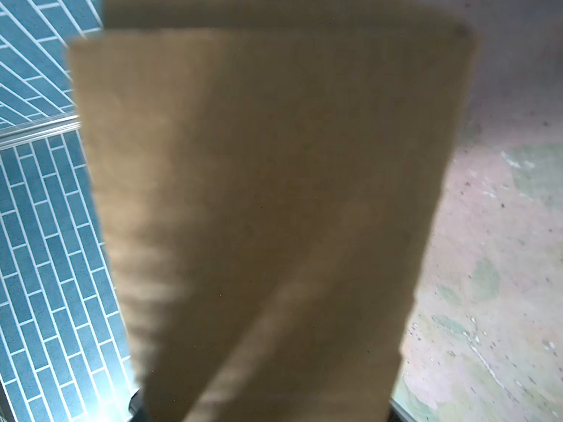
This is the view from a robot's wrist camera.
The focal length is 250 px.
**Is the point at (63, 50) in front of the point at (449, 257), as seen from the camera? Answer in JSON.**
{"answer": false}

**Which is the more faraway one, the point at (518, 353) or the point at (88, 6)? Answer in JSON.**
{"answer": "point at (88, 6)"}

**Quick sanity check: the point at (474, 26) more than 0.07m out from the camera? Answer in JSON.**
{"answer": true}

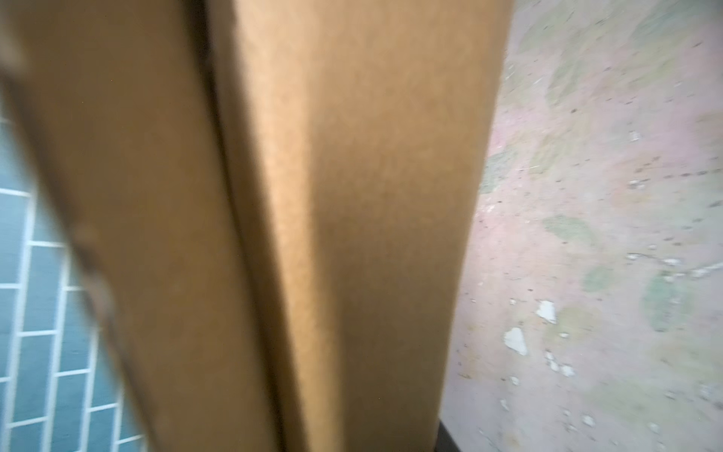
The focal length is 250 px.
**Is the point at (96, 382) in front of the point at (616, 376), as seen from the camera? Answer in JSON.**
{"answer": false}

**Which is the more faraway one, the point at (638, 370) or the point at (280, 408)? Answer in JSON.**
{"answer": "point at (638, 370)"}

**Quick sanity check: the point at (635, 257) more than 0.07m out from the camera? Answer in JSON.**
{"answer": true}

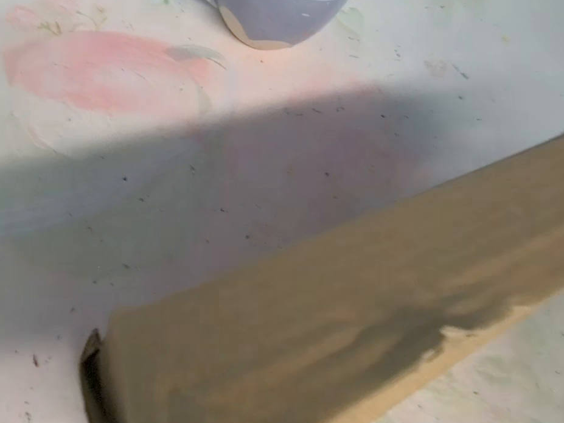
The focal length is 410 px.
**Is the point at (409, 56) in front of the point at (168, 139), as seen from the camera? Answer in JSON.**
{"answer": false}

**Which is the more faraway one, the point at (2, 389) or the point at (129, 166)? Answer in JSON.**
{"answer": "point at (129, 166)"}

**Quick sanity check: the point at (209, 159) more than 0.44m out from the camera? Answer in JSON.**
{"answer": false}

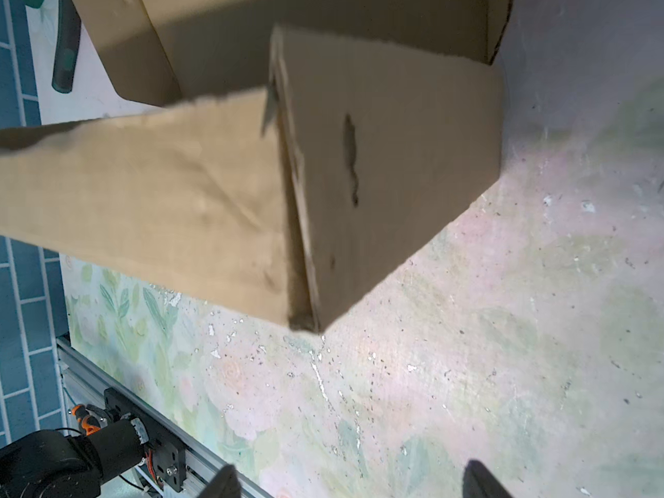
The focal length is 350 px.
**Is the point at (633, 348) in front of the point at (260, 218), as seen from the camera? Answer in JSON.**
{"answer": false}

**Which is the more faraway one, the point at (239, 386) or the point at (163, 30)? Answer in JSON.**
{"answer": "point at (239, 386)"}

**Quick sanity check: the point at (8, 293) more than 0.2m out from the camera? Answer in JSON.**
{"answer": true}

